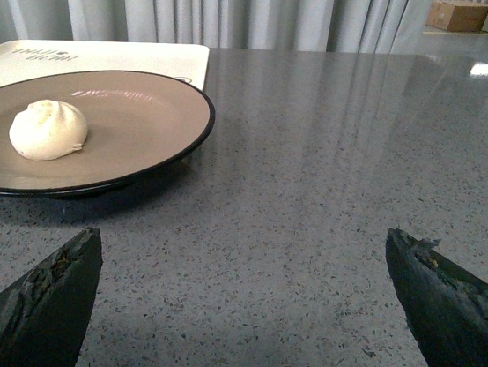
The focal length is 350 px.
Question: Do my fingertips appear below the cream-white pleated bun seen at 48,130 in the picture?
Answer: yes

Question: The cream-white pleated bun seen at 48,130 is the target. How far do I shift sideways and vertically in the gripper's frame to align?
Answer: 12.7 centimetres to the left, 4.2 centimetres down

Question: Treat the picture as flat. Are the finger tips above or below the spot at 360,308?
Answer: above

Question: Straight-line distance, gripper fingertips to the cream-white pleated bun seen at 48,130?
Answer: about 21.0 centimetres

